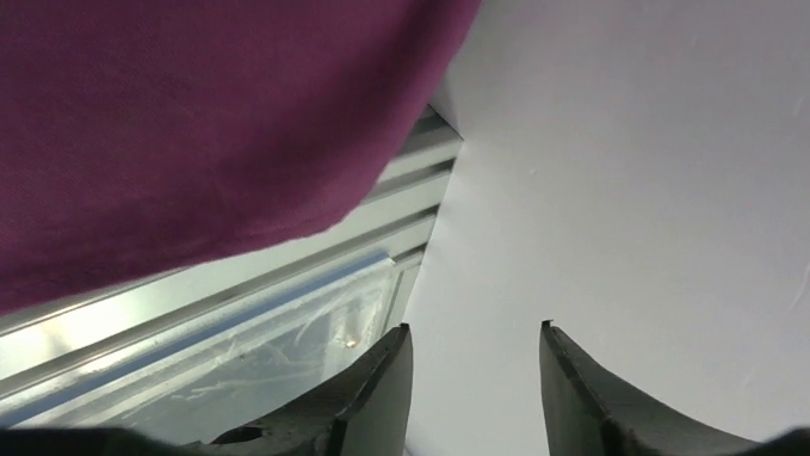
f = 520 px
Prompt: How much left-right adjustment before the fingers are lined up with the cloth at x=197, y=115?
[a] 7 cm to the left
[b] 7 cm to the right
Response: a

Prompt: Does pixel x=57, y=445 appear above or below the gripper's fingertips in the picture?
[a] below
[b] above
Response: a

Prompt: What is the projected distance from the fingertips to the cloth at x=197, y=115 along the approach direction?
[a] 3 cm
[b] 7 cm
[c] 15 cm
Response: a

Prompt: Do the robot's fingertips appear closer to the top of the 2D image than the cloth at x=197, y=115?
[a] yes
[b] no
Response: b

